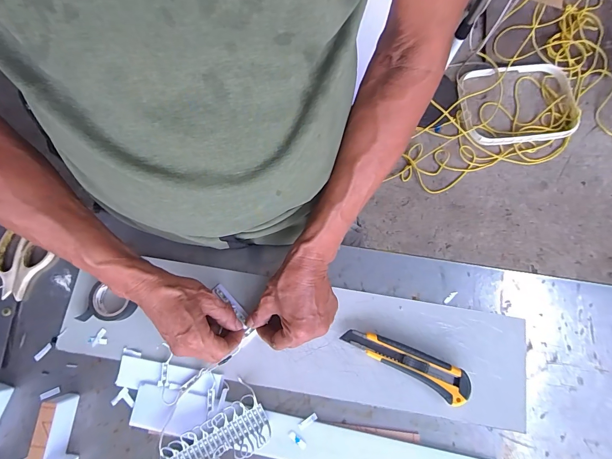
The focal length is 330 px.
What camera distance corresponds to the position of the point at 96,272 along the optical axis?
0.339 metres

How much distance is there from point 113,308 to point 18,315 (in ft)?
0.427

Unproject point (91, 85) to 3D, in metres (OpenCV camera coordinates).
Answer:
(-0.147, -0.098, 0.224)

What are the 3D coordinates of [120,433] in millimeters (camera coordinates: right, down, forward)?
(-235, 258, 412)

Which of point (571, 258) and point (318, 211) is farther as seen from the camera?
point (571, 258)

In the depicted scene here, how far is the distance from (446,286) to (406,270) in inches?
2.31

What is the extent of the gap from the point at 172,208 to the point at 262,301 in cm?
15.9

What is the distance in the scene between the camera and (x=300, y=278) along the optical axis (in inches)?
14.26

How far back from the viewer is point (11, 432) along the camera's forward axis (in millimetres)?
412

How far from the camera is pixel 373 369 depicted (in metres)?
0.424

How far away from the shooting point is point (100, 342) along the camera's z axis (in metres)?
0.432

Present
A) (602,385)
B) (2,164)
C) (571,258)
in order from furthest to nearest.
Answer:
1. (571,258)
2. (602,385)
3. (2,164)

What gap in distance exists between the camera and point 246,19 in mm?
191

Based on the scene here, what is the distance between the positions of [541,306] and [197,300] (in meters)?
0.446

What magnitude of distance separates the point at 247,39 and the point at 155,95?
74 mm

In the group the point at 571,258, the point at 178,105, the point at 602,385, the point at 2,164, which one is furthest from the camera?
the point at 571,258

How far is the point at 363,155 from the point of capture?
0.336 meters

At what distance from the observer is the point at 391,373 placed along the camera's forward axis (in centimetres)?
42.0

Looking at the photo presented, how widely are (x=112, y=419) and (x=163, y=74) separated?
42.8 centimetres

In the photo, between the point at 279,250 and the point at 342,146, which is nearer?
the point at 342,146

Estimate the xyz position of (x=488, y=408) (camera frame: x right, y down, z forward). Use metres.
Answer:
(0.229, 0.225, 0.415)

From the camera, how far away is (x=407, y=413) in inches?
16.34
